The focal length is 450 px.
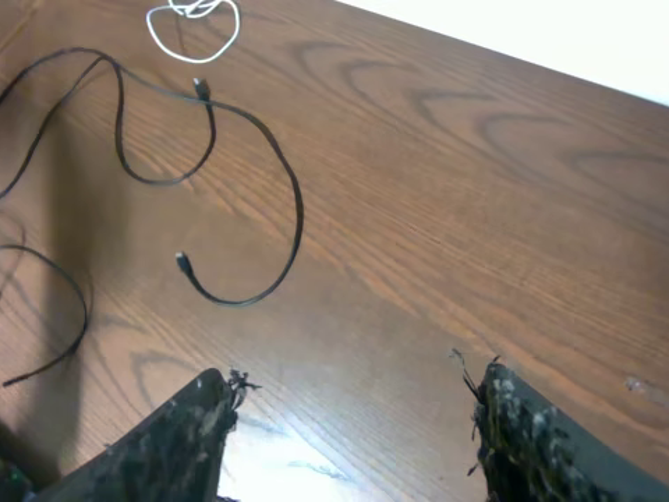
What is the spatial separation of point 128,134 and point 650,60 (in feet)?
2.209

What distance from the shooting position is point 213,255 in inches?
22.77

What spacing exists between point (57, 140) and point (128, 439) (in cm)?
78.0

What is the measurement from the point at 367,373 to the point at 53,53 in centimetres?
74.7

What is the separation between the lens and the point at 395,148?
0.565m

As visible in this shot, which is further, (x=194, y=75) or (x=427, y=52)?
(x=194, y=75)

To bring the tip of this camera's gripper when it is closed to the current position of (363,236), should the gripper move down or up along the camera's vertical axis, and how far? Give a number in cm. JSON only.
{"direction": "up", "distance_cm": 5.2}

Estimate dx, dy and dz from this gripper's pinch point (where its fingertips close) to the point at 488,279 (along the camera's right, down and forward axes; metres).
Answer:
(0.166, -0.003, 0.395)

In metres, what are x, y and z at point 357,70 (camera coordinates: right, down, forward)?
(0.032, -0.247, 0.615)

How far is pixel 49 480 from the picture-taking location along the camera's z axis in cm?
53.8

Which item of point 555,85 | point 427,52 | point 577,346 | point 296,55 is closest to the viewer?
point 577,346

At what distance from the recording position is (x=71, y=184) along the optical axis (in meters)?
0.671

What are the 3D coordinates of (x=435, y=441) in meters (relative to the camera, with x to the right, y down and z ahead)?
(0.102, 0.192, 0.454)

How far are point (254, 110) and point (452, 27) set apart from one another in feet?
0.943

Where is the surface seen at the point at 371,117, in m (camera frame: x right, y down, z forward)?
(0.049, -0.173, 0.587)

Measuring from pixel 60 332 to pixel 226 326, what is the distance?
0.235 meters

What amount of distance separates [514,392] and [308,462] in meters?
0.449

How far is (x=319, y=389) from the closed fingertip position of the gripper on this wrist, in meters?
0.419

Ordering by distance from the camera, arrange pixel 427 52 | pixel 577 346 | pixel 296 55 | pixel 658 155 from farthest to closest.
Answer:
pixel 296 55 → pixel 427 52 → pixel 658 155 → pixel 577 346

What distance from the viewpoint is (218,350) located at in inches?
21.17

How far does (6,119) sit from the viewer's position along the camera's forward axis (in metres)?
0.748

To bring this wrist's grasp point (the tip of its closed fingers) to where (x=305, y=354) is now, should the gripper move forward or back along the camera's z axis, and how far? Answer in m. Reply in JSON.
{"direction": "forward", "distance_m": 0.417}

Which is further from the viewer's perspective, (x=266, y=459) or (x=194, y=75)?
(x=194, y=75)

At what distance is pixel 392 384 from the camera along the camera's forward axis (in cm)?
48.0

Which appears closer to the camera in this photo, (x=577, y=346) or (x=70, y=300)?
(x=577, y=346)

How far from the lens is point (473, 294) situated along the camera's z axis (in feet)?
1.603

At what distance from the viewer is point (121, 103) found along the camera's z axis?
69.8cm
